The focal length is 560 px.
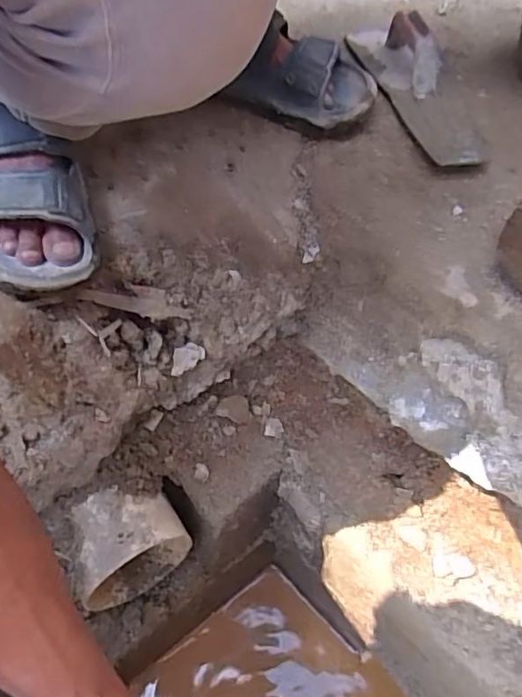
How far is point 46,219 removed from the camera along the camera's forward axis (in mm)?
442

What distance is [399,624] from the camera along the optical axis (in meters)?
0.516

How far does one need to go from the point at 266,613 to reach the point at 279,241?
562 mm

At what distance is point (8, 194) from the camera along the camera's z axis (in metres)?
0.438

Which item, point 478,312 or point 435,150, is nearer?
point 478,312

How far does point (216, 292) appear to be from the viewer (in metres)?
0.513

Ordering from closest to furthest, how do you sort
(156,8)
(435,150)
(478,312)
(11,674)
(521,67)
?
(156,8)
(11,674)
(478,312)
(435,150)
(521,67)

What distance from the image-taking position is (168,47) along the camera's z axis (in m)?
0.202

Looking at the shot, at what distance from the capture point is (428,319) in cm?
45.7

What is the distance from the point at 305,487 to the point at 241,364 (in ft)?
0.443

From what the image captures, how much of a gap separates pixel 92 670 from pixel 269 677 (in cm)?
51.4

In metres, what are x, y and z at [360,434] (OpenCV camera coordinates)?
(0.097, 0.084, 0.549)

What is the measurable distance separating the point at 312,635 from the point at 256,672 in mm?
91

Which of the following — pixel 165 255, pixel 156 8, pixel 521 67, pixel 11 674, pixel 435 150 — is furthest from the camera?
pixel 521 67

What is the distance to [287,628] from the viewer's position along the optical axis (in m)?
0.778

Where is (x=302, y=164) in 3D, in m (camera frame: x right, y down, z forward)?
(0.041, -0.184, 0.563)

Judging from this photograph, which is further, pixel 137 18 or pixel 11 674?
pixel 11 674

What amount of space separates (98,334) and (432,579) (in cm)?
35.7

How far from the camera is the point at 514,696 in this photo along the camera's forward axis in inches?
17.18

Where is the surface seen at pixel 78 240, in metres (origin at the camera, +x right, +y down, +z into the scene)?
(-0.151, -0.089, 0.461)

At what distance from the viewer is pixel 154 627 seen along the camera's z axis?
594 mm

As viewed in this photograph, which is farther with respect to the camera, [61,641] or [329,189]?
[329,189]

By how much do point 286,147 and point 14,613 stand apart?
0.471 m
